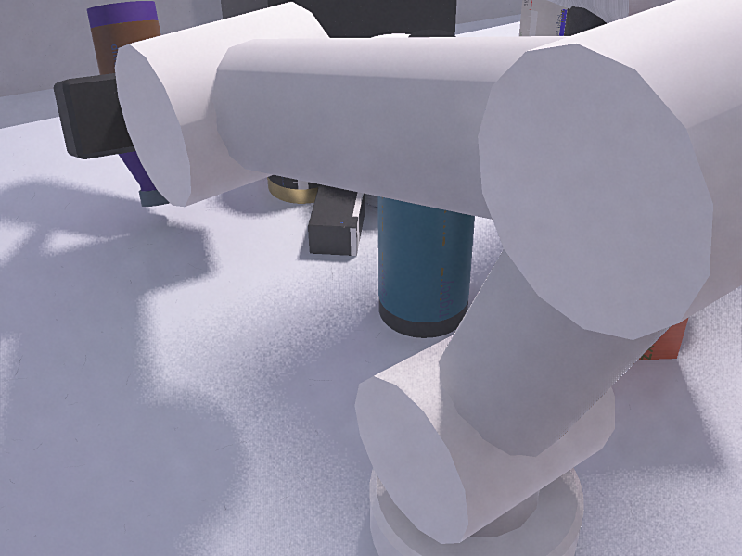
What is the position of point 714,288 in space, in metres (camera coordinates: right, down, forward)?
(0.095, 0.003, 0.237)

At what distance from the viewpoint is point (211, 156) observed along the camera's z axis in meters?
0.442

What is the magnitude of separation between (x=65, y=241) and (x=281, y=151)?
15.44 inches

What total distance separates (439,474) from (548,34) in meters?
0.548

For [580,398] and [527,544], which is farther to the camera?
[527,544]

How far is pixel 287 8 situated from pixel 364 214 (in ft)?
0.940

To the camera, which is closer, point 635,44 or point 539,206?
point 635,44

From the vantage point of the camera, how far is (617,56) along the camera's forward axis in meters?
0.226

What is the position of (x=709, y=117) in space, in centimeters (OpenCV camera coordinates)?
(8.5, -4.1, 21.8)

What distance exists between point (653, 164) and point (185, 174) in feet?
0.919

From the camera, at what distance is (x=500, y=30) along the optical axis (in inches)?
42.39

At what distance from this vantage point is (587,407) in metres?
0.373

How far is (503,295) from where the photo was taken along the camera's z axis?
333mm

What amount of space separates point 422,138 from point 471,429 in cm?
14.2

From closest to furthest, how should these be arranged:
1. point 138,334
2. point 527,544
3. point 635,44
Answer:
point 635,44
point 527,544
point 138,334

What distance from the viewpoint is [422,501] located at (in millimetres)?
427

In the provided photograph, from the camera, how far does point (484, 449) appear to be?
0.392m

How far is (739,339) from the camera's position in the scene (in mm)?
623

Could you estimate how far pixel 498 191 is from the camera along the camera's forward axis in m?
0.285

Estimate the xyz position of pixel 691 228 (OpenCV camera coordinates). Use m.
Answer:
(0.083, -0.013, 0.224)

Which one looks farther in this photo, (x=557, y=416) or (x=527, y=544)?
(x=527, y=544)

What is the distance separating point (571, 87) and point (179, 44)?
263mm

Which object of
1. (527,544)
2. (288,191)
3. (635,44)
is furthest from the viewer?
(288,191)
